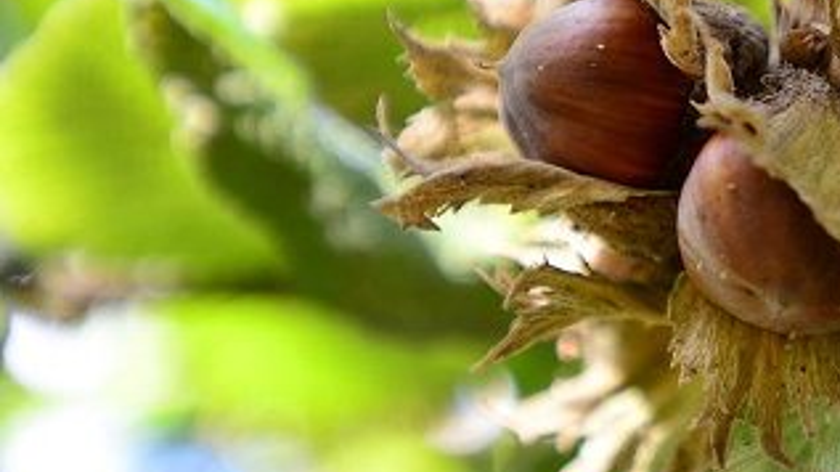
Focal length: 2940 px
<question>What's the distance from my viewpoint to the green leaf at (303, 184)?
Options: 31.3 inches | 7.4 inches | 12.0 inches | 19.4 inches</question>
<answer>12.0 inches</answer>
